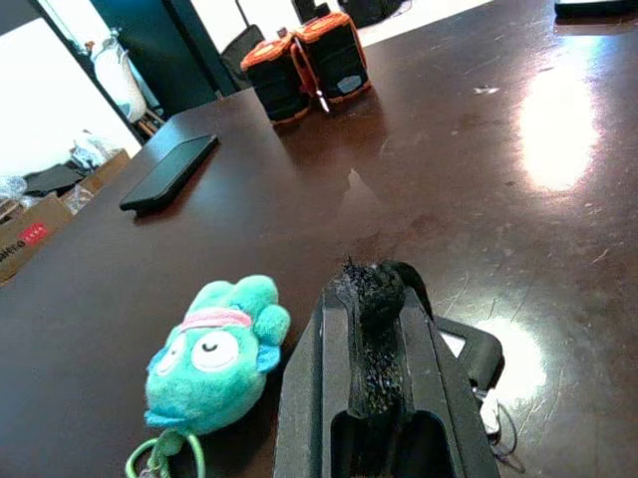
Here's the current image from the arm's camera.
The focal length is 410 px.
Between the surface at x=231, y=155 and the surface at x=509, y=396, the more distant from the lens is the surface at x=231, y=155.
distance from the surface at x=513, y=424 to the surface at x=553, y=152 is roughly 198 mm
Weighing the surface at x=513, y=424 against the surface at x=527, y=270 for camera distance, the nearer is the surface at x=513, y=424.
